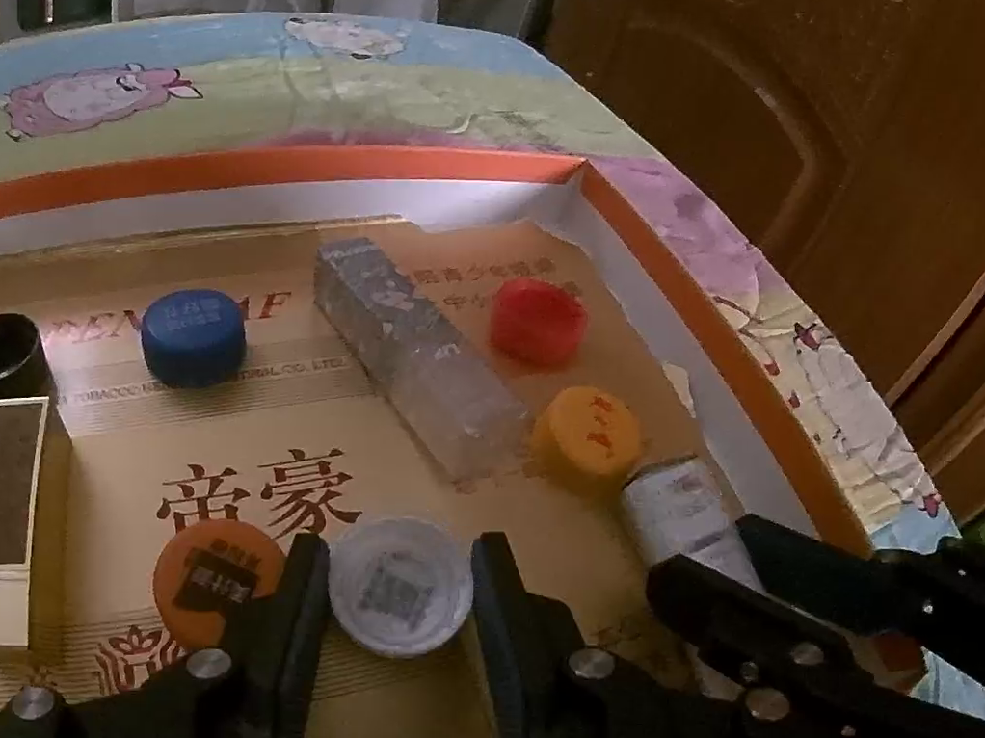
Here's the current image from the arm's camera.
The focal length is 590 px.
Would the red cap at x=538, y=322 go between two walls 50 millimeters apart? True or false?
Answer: True
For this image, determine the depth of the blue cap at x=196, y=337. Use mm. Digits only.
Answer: 151
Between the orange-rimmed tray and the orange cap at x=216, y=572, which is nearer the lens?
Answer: orange cap
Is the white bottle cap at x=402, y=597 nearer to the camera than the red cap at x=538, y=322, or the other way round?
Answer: white bottle cap
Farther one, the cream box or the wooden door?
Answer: wooden door
